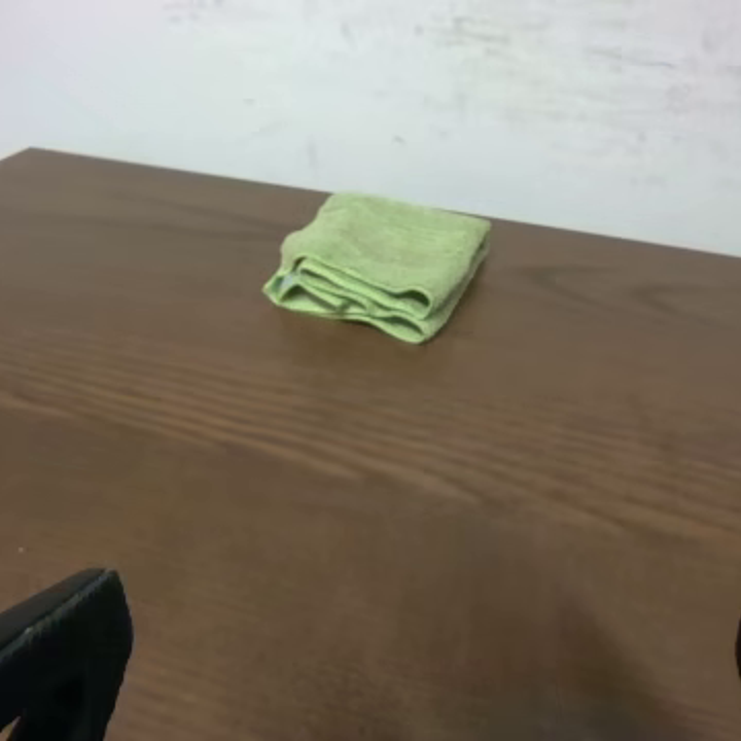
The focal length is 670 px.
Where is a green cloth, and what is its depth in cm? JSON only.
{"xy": [385, 256], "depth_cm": 46.9}
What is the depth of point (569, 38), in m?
0.559
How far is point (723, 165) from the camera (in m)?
0.578
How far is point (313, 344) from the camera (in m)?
0.430
